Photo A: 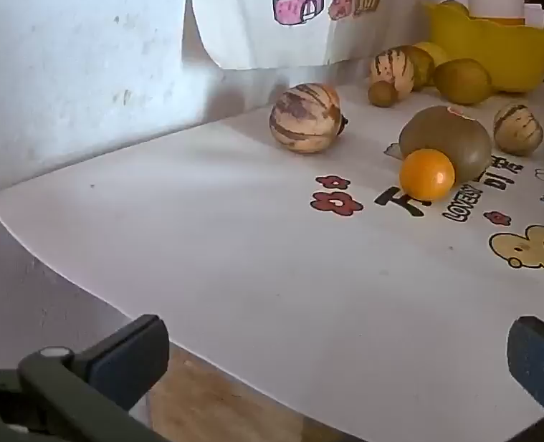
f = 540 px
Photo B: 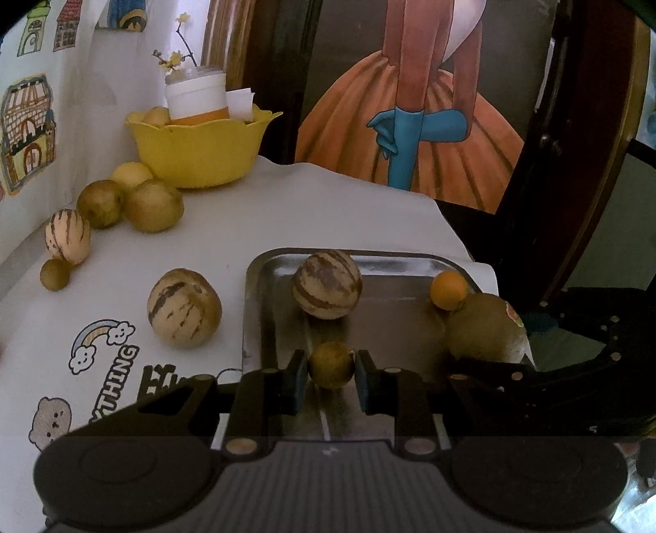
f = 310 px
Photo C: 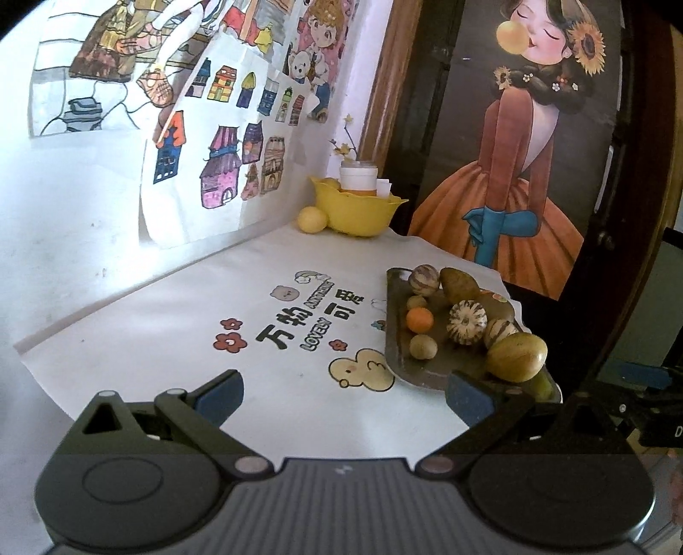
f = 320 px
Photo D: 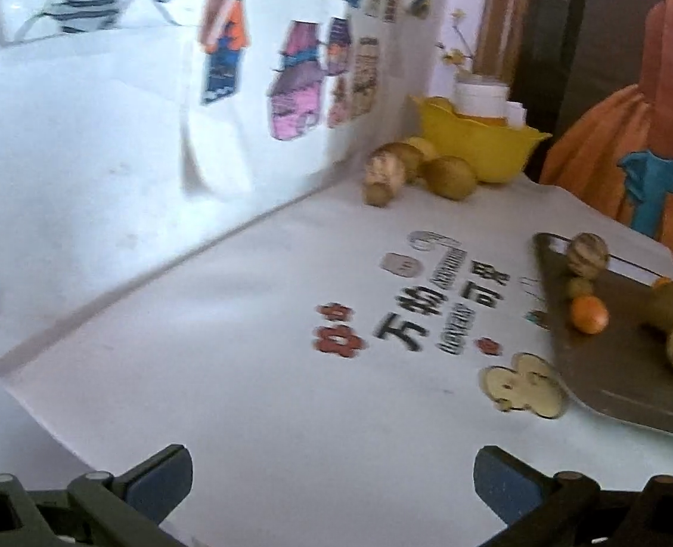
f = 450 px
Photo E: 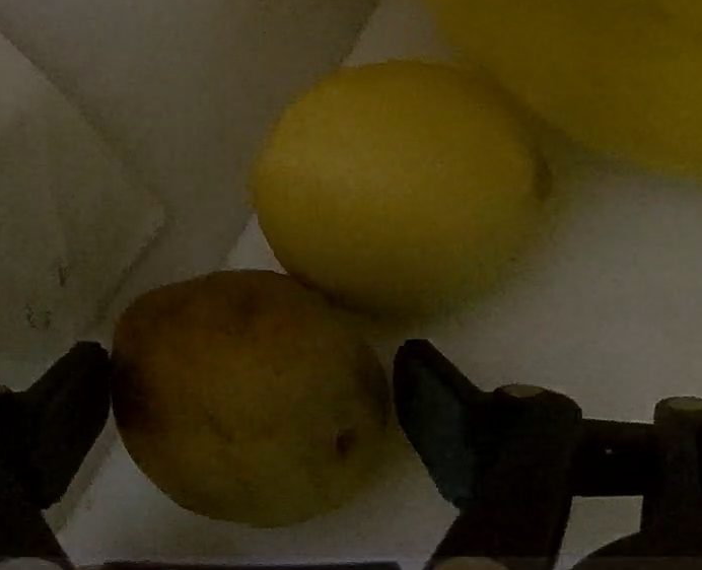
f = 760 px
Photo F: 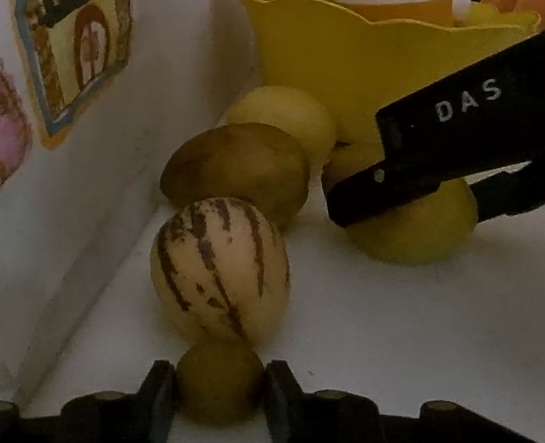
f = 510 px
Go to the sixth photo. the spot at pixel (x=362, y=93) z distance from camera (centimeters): 28
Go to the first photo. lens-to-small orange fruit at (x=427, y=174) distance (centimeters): 32
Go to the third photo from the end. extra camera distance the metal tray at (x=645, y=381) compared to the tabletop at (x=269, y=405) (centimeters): 7
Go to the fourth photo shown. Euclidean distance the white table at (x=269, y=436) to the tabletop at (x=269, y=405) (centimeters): 2
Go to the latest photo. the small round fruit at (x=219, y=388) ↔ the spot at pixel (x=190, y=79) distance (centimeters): 18
